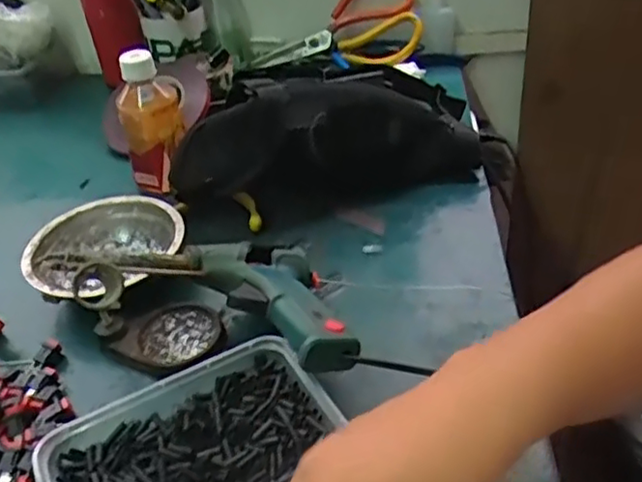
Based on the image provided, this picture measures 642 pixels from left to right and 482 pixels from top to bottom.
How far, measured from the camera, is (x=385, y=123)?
1.852 ft

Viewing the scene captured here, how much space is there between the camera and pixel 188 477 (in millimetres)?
369

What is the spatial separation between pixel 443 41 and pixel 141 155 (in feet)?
1.158

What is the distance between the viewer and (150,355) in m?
0.468

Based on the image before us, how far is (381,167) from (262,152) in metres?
0.108

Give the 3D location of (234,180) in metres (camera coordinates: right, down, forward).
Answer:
(-0.078, -0.055, 0.579)

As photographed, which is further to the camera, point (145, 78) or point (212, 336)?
point (145, 78)

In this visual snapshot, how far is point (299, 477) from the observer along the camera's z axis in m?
0.268

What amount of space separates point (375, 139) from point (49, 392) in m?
0.333

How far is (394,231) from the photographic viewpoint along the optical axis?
1.785 ft

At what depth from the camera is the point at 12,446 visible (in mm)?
405

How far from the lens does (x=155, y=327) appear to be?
19.09 inches

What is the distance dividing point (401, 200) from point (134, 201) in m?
0.234

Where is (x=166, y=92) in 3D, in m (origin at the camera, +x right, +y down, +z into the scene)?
(-0.144, -0.138, 0.598)

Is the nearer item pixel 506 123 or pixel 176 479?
pixel 176 479

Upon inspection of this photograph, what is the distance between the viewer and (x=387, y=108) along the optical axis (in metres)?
0.560

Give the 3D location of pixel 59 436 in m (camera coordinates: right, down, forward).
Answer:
(-0.157, 0.117, 0.384)

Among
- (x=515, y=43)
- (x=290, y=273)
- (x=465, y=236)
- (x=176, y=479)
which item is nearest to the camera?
(x=176, y=479)

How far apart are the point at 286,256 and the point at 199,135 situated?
156 millimetres

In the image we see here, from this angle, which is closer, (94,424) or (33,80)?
(94,424)

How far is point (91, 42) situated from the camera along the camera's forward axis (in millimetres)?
821

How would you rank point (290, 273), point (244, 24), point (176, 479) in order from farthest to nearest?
1. point (244, 24)
2. point (290, 273)
3. point (176, 479)

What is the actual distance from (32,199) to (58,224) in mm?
141
